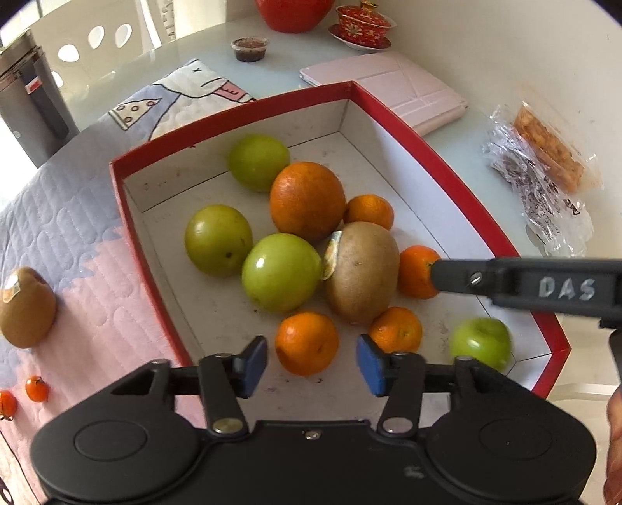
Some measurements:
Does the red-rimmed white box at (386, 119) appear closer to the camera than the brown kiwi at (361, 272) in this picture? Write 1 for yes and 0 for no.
0
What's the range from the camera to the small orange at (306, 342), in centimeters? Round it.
Maybe 13 cm.
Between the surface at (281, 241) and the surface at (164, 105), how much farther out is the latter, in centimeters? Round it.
About 8 cm.
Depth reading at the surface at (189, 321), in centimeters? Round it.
Roughly 19 cm.
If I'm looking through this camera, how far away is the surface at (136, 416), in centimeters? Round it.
I'd say 6 cm.
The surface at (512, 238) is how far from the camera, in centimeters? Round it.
The surface at (512, 238) sits about 30 cm away.
